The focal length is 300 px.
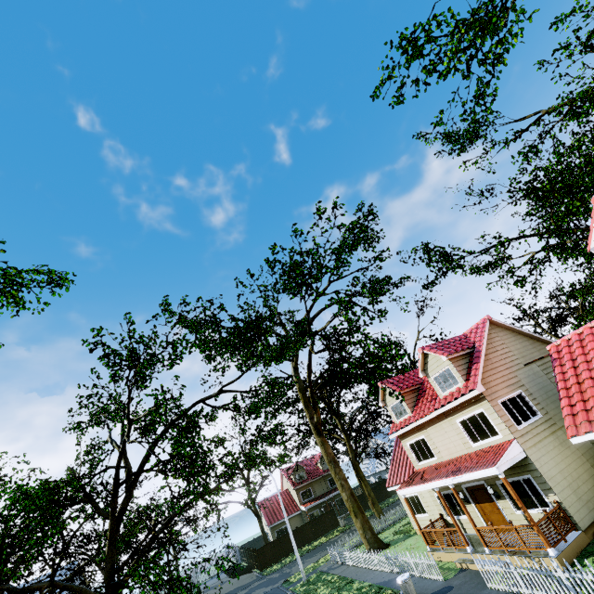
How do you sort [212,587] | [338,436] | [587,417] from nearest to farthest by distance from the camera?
[587,417] → [338,436] → [212,587]

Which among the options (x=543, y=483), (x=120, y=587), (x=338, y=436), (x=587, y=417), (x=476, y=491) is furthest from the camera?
(x=338, y=436)

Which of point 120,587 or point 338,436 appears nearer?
point 120,587

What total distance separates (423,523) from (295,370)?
51.3 feet

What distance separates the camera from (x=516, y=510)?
1375 centimetres

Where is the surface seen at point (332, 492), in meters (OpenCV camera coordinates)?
(5.52, 30.16, 45.84)

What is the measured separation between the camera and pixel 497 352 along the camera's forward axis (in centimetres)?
1641

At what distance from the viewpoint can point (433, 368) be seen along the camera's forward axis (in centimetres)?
1678

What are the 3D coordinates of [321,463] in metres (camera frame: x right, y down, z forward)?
(4.09, 27.70, 49.38)

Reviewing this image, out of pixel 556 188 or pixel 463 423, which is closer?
pixel 463 423

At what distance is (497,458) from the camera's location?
1268cm

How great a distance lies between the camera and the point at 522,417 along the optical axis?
14.2 meters

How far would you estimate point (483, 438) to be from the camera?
581 inches

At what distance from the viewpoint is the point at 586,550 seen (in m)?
11.0

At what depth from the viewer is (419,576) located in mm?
15336

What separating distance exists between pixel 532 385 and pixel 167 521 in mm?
18426

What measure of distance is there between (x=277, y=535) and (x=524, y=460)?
42.3 m

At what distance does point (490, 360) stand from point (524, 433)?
367 centimetres

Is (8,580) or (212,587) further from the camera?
(212,587)

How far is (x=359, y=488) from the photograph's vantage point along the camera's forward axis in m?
55.7

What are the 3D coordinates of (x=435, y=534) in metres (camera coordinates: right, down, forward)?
(7.52, 12.85, 16.09)

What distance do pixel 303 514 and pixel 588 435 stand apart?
44.1 meters

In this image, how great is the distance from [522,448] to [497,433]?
1.12m
